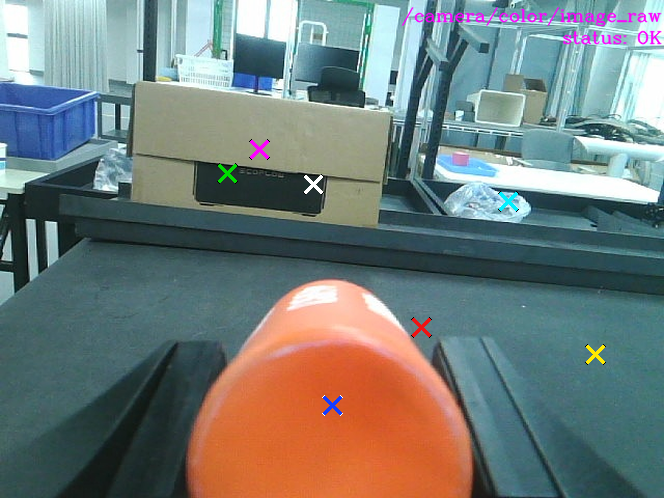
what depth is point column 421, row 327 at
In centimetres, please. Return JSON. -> {"estimate_cm": 77.0}
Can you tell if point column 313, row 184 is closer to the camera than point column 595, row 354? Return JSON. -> {"estimate": false}
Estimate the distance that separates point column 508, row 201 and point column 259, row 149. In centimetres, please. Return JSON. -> {"estimate_cm": 101.6}
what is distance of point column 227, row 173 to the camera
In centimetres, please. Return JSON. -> {"estimate_cm": 92.6}
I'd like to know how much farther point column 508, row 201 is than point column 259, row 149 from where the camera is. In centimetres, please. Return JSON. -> {"estimate_cm": 72.6}
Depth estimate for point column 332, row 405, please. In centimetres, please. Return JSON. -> {"estimate_cm": 8.3}
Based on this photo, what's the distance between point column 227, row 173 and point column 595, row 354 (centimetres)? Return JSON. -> {"estimate_cm": 65.5}
